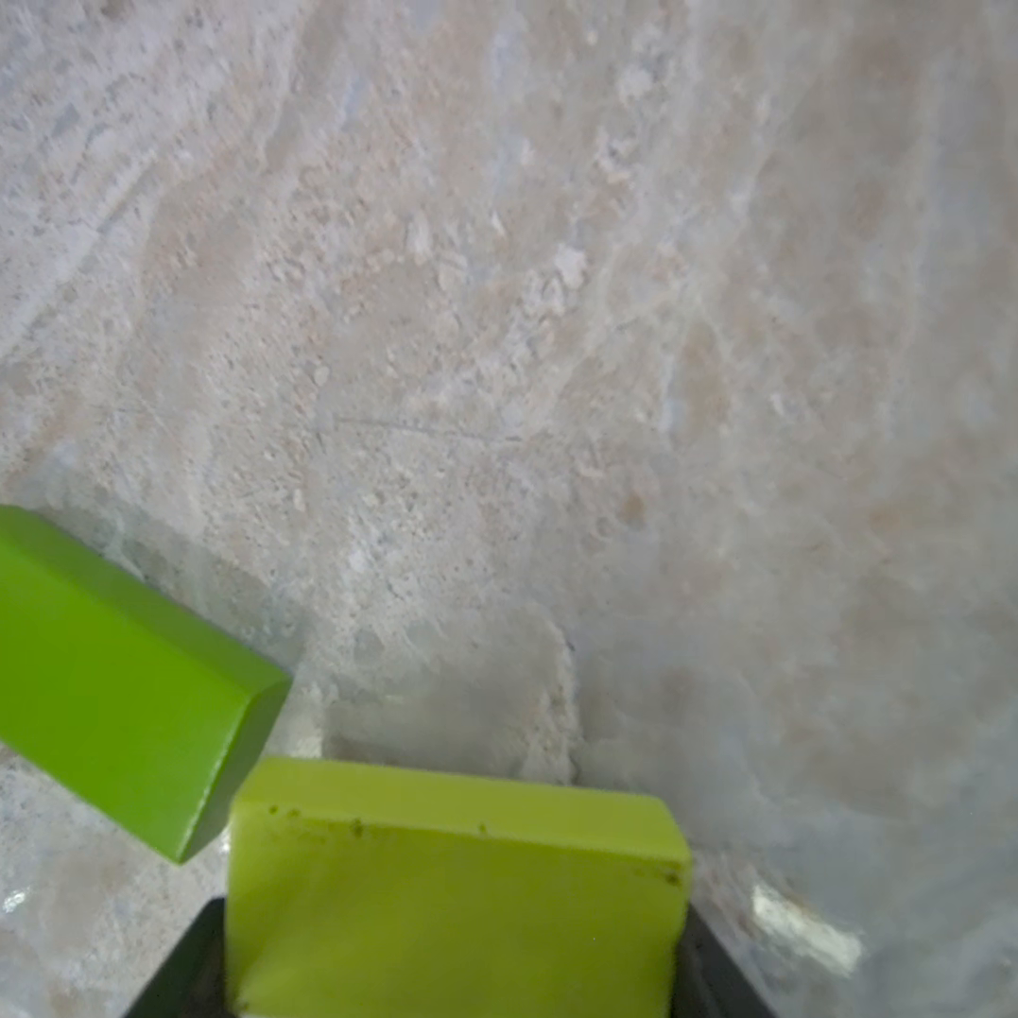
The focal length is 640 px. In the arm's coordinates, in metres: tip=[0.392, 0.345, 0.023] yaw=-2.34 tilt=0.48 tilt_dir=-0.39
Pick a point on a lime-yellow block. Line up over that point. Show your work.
Lime-yellow block: at (456, 914)
Spot straight below the gripper: (456, 929)
Error right in the picture ~ 0.004 m
Error up in the picture ~ 0.013 m
Picture right, in the arm's axes = (cos(yaw), sin(yaw)) = (cos(-2.34), sin(-2.34)) = (-0.696, -0.718)
Picture up, in the arm's axes = (-sin(yaw), cos(yaw)) = (0.718, -0.696)
Move = error right * picture right + error up * picture up = 0.004 * (-0.696, -0.718) + 0.013 * (0.718, -0.696) = (0.007, -0.012) m
Goal = tip + move = (0.392, 0.345) + (0.007, -0.012) = (0.399, 0.333) m
Length of the move = sqrt(0.007**2 + (-0.012)**2) = 0.014 m
Lined up already (within 0.02 m)? 0.014 < 0.02, so yes
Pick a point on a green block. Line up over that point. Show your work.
Green block: at (87, 678)
Spot straight below the gripper: (456, 929)
Error right in the picture ~ -0.059 m
Error up in the picture ~ 0.033 m
Picture right, in the arm's axes = (cos(yaw), sin(yaw)) = (cos(-2.34), sin(-2.34)) = (-0.696, -0.718)
Picture up, in the arm's axes = (-sin(yaw), cos(yaw)) = (0.718, -0.696)
Move = error right * picture right + error up * picture up = -0.059 * (-0.696, -0.718) + 0.033 * (0.718, -0.696) = (0.065, 0.019) m
Goal = tip + move = (0.392, 0.345) + (0.065, 0.019) = (0.457, 0.364) m
Length of the move = sqrt(0.065**2 + 0.019**2) = 0.068 m
Lined up already (within 0.02 m)? 0.068 >= 0.02, so no
